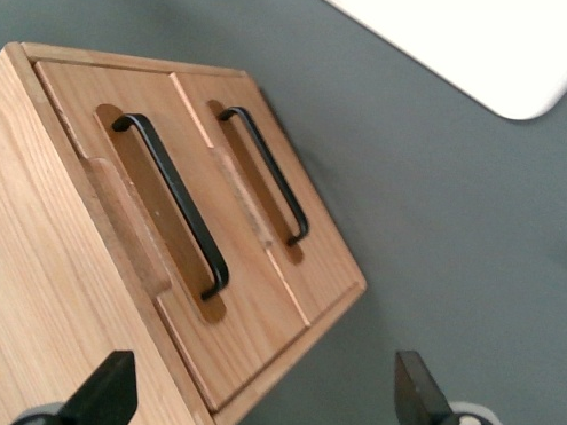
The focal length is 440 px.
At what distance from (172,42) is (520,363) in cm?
64.2

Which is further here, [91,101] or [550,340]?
[550,340]

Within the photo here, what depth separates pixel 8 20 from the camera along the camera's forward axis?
847 mm

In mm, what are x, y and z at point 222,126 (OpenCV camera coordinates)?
(-66, -94, 481)

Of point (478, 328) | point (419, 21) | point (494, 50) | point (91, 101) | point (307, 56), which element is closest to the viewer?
point (91, 101)

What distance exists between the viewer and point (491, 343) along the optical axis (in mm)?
524

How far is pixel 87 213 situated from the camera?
1.018ft

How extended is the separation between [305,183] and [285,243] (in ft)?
0.409

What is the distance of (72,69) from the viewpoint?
358 mm

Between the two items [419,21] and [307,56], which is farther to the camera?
[307,56]

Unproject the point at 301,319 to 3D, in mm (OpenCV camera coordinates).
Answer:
(18, 108, 446)

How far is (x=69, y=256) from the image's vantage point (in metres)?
0.329

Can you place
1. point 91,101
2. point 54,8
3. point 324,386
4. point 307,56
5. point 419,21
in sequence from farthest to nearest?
point 54,8
point 324,386
point 307,56
point 419,21
point 91,101

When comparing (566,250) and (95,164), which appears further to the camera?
(566,250)

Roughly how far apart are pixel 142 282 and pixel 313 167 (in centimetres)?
32.9

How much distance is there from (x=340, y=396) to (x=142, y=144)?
474mm

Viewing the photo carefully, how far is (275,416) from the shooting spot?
2.366 ft

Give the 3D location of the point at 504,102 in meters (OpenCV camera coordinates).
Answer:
(0.235, -0.117, 0.463)

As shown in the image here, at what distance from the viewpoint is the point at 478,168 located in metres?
0.492

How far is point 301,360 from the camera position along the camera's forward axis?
672mm

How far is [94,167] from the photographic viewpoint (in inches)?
13.11

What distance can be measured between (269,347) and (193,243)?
115mm

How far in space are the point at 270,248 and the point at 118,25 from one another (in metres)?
0.496
